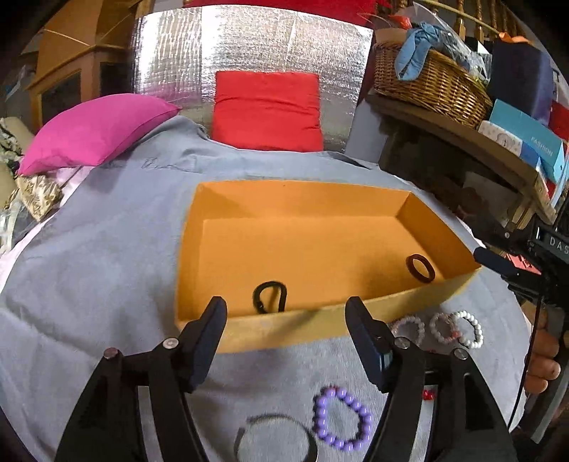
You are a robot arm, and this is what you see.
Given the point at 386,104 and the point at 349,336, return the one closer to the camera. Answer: point at 349,336
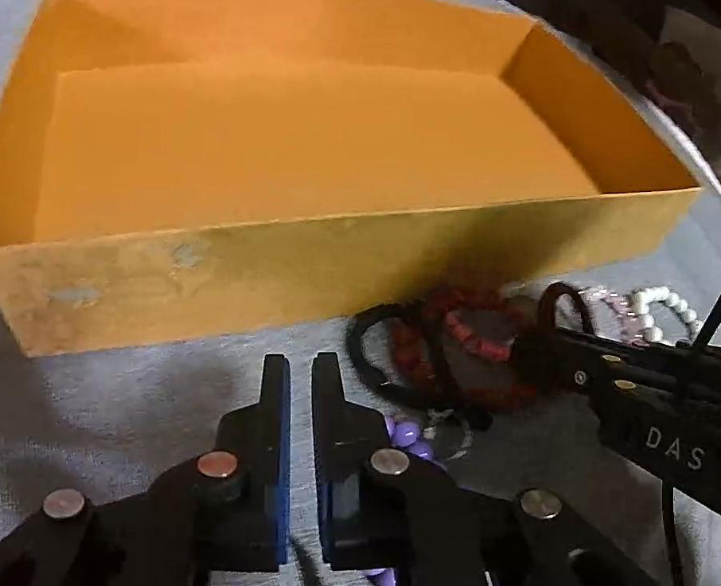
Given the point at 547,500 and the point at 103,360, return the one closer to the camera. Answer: point at 547,500
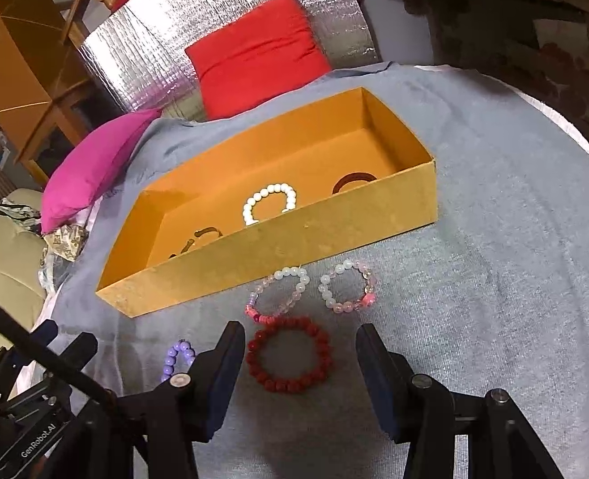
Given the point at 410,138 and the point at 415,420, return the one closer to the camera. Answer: point at 415,420
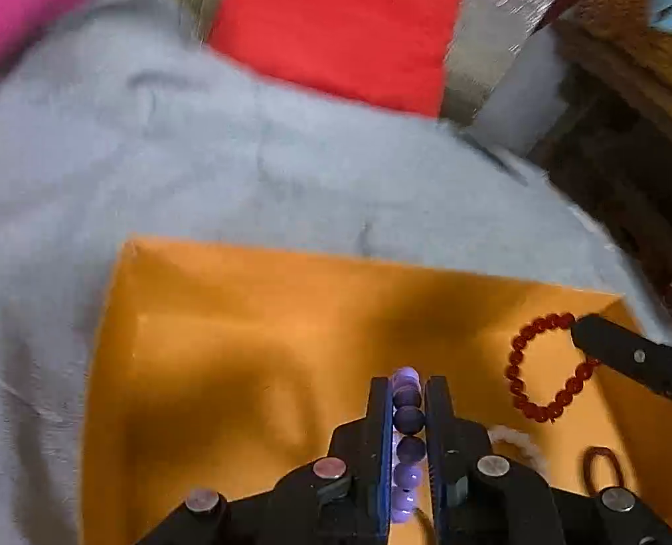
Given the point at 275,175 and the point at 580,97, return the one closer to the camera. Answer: point at 275,175
